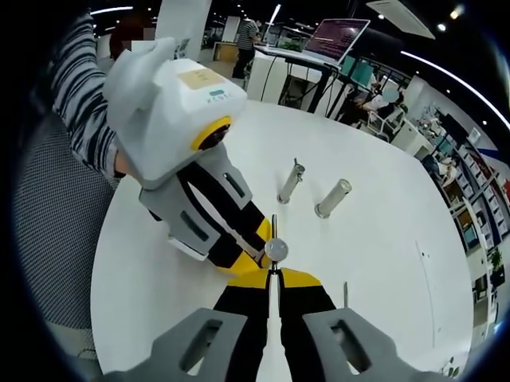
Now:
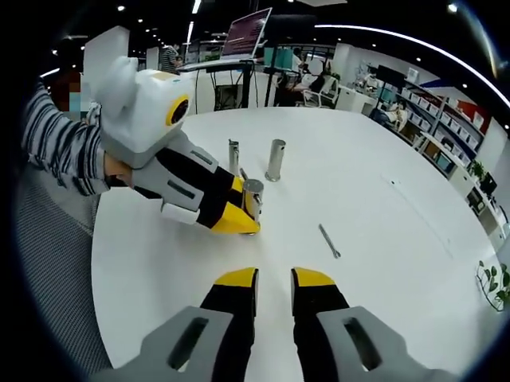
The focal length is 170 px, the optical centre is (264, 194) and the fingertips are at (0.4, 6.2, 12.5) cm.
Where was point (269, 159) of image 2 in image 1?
[327, 194]
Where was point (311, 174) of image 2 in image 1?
[359, 223]
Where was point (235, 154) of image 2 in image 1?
[296, 180]
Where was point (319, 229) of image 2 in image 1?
[343, 286]
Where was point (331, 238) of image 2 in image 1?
[349, 297]
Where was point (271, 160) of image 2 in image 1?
[329, 196]
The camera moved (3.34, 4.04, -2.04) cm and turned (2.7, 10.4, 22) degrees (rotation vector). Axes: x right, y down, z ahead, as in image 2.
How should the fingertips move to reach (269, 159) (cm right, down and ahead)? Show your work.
Match in image 1: (327, 194)
Lens distortion: small
Without the rotation = (327, 194) rotated by (-2.7, -10.4, -22) degrees = (292, 185)
Disparity in y = 185 - 159 = 26 px
Pixels from centre = 185 - 194 = -9 px
Depth = (focal length * move down - pixels from centre * move ahead) / disparity = (170 * 4.04 - (-9) * (-2.04)) / 26 = (686.8 - 18.36) / 26 = 668.44 / 26 = 25.7 cm
Right of the camera = (x - centre x) * depth / focal length = (269 - 264) * 25.7 / 170 = 0.8 cm
Down from the camera = (y - centre y) * depth / focal length = (159 - 194) * 25.7 / 170 = -5.3 cm
From the fingertips = (right, down, depth) - fingertips = (0.8, -5.3, 25.7) - (0.4, 6.2, 12.5) = (0.4, -11.5, 13.2) cm
If I closed now, would that point be between the fingertips? no
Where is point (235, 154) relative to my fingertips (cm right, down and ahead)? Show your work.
Match in image 1: (296, 180)
Lens distortion: small
Without the rotation = (296, 180) rotated by (-2.7, -10.4, -22) degrees = (260, 183)
Disparity in y = 183 - 154 = 29 px
Pixels from centre = 183 - 194 = -11 px
Depth = (focal length * move down - pixels from centre * move ahead) / disparity = (170 * 4.04 - (-11) * (-2.04)) / 29 = (686.8 - 22.44) / 29 = 664.36 / 29 = 22.9 cm
Right of the camera ≈ -4.1 cm
Down from the camera ≈ -5.6 cm
From the fingertips = (right, down, depth) - fingertips = (-4.1, -5.6, 22.9) - (0.4, 6.2, 12.5) = (-4.5, -11.8, 10.4) cm
If I closed now, would that point be between the fingertips? no
